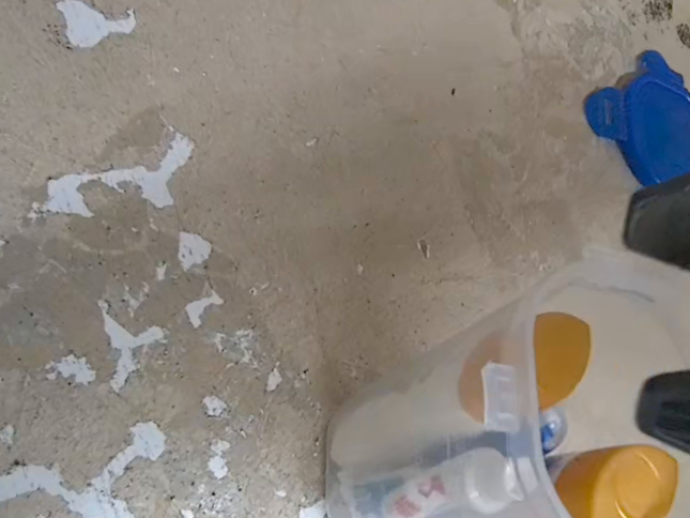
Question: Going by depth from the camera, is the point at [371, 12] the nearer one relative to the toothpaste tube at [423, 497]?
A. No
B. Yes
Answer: A. No

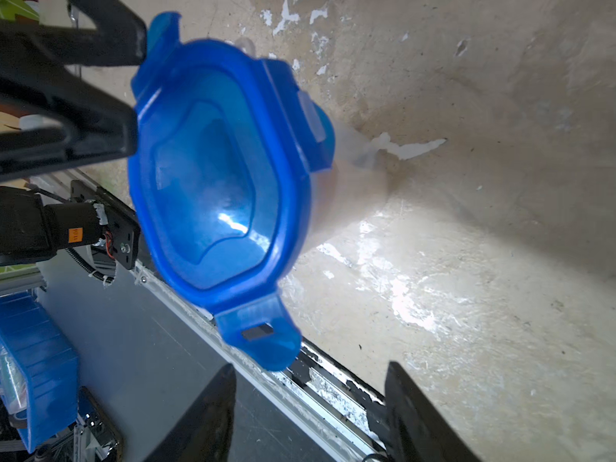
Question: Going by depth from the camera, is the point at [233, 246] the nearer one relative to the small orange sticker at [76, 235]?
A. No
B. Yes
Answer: B. Yes

